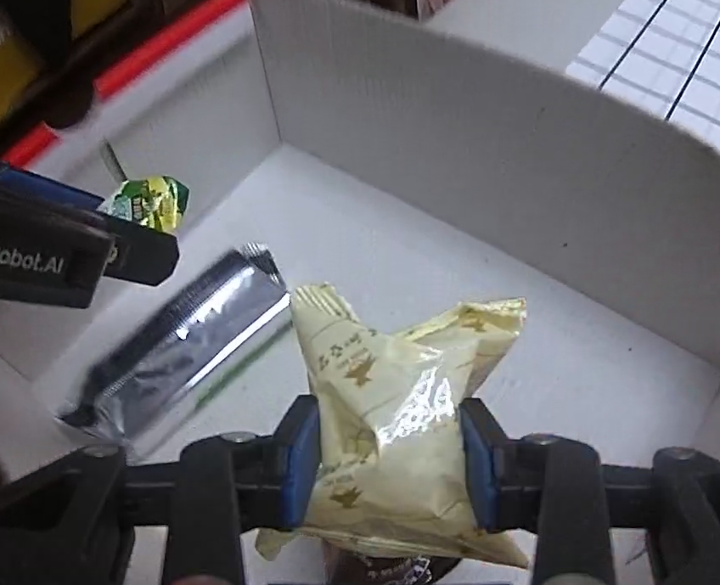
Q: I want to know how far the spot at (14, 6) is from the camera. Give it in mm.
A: 1287 mm
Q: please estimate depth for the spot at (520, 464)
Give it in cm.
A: 9.8 cm
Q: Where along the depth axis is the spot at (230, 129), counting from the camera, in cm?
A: 32.2 cm
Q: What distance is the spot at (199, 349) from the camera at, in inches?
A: 10.5 in
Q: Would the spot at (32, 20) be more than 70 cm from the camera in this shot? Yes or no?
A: Yes
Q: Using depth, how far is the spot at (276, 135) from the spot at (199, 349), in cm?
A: 14.8 cm
